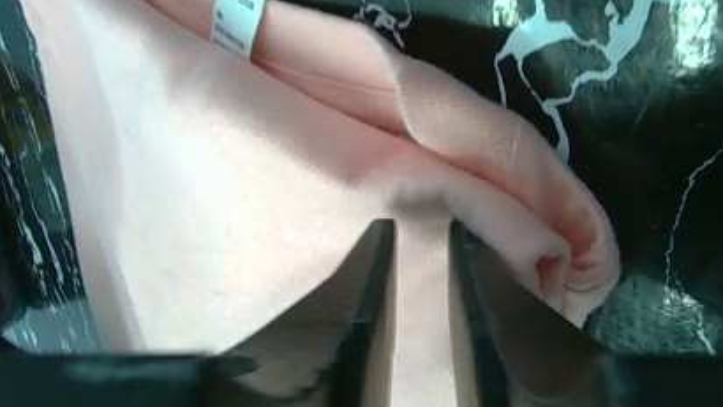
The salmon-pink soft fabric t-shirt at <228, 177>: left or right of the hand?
left
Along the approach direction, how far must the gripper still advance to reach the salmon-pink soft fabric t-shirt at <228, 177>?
3.4 centimeters
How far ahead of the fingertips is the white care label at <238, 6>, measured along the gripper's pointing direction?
7.2 centimeters
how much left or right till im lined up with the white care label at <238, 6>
left 5.1 centimeters
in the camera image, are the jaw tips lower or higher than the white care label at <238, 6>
lower
